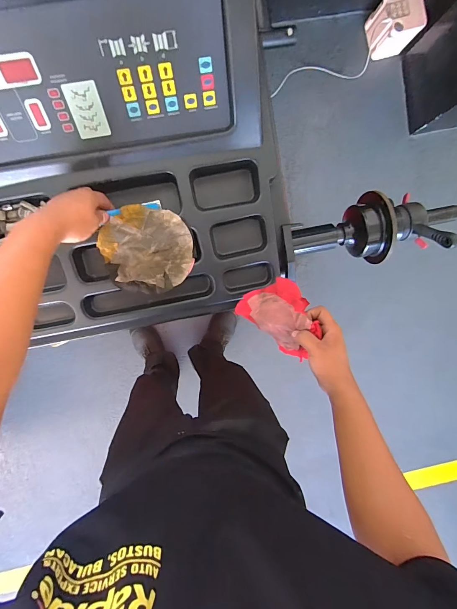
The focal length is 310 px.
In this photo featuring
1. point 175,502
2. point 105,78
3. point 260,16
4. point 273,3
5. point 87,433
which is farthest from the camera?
point 87,433

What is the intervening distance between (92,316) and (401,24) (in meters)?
1.493

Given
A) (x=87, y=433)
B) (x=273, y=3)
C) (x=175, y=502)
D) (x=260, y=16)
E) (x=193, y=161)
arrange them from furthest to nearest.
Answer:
(x=87, y=433) → (x=273, y=3) → (x=260, y=16) → (x=193, y=161) → (x=175, y=502)

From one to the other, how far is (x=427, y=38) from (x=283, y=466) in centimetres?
165.6

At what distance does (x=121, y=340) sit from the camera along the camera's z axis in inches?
55.10

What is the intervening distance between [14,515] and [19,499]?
0.203 ft

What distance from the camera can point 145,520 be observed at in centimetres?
27.5

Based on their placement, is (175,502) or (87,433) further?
(87,433)

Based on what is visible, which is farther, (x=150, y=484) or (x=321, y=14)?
(x=321, y=14)

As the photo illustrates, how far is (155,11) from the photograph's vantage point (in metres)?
0.410

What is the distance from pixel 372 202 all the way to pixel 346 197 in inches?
27.45

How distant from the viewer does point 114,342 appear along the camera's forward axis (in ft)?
4.638

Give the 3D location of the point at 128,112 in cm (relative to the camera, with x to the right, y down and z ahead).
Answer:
(-15.6, -30.0, 48.4)

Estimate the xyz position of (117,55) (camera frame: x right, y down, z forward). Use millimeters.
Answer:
(-156, -350, 436)

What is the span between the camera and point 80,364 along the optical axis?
1.475 m

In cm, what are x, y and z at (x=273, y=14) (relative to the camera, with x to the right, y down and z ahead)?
(17.2, -109.9, 117.5)

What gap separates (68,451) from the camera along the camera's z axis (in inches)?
57.00

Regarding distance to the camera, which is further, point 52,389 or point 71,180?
point 52,389

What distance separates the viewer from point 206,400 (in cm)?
84.7

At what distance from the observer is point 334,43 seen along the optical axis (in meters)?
1.299

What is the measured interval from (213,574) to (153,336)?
1220 mm

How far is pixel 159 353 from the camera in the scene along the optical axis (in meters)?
1.272

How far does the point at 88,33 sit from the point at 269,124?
29.7 centimetres
